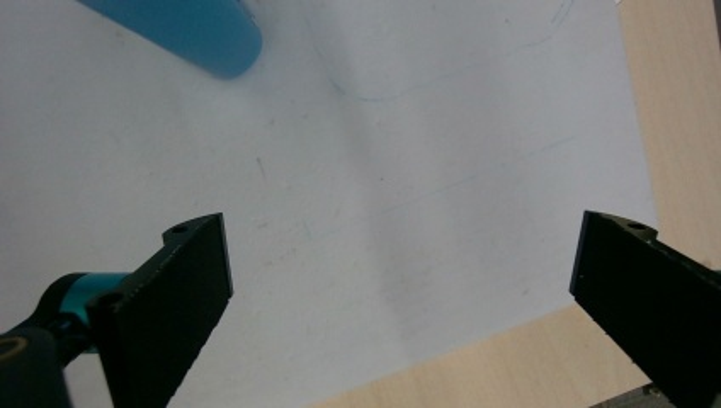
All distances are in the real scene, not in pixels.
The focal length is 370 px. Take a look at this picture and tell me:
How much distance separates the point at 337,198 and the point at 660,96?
25.5 cm

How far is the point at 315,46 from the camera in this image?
24.0cm

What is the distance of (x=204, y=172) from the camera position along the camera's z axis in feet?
0.81

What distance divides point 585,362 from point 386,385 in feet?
0.56

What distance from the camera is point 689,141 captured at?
286mm

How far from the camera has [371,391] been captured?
0.29 meters

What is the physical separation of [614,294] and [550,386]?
28.5 centimetres

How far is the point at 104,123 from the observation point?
0.24 metres

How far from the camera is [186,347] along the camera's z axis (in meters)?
0.08

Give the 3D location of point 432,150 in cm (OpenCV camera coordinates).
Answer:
(5.1, -3.7, 25.8)

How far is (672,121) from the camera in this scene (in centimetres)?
28.1

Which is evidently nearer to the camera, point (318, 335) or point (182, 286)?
point (182, 286)

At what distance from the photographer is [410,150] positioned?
25.7 cm

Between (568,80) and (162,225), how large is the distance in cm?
29.9

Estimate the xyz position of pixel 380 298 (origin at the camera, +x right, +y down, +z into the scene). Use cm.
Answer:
(1.5, 7.0, 27.3)

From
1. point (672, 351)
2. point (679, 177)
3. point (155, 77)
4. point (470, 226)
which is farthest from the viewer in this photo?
point (679, 177)

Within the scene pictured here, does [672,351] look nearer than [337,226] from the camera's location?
Yes

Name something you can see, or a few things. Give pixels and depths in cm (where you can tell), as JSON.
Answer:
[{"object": "white sheet", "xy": [383, 170], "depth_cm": 25.7}, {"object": "blue bottle", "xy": [182, 29]}]
